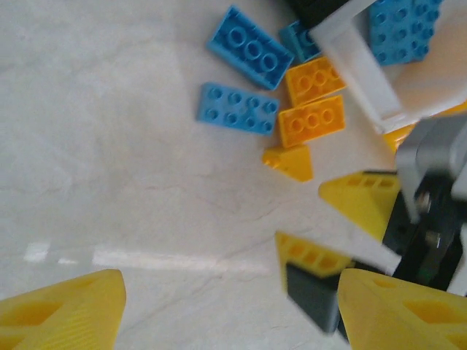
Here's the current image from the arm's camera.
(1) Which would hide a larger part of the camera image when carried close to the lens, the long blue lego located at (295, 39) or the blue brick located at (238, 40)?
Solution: the blue brick
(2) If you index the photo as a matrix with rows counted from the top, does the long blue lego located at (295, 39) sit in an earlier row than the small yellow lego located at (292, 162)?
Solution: yes
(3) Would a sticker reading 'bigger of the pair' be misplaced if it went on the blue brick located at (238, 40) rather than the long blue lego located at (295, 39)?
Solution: no
